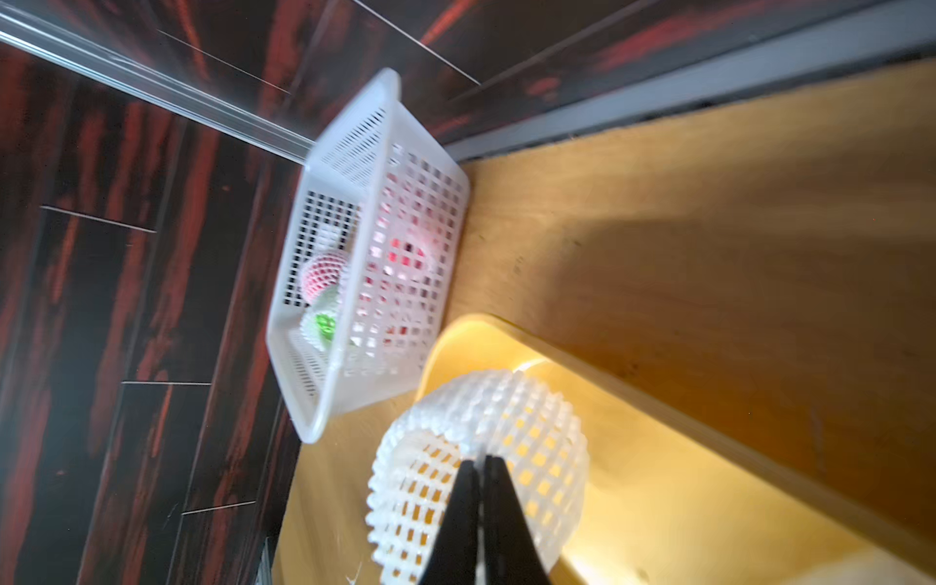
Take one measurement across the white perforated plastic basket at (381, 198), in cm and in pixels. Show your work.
Physical size: about 21.1 cm
Edge pixels: (332, 413), (403, 107)
Size in the image = sqrt((403 - 332)^2 + (413 - 107)^2) = 314 px
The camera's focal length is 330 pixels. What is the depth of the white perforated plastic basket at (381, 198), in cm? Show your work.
Distance from the camera = focal length * physical size / size in the image = 330 * 21.1 / 314 = 22.2 cm
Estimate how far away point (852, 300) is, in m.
0.114
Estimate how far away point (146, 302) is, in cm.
52.4
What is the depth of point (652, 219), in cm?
17.5
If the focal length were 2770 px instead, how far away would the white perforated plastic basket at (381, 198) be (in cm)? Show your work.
Distance from the camera = focal length * physical size / size in the image = 2770 * 21.1 / 314 = 186.1 cm
